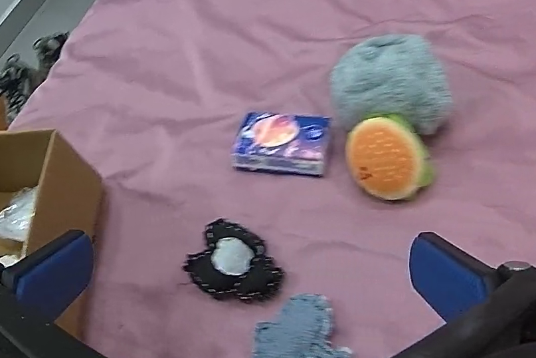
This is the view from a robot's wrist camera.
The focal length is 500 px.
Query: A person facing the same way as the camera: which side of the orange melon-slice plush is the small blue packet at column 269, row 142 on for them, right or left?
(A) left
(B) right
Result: (A) left
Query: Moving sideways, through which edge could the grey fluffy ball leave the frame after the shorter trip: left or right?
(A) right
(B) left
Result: (A) right
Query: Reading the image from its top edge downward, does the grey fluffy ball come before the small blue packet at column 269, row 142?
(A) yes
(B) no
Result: (A) yes
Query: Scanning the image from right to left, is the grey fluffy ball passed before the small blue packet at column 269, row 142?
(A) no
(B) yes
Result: (B) yes
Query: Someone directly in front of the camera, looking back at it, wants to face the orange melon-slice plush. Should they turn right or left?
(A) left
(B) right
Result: (A) left
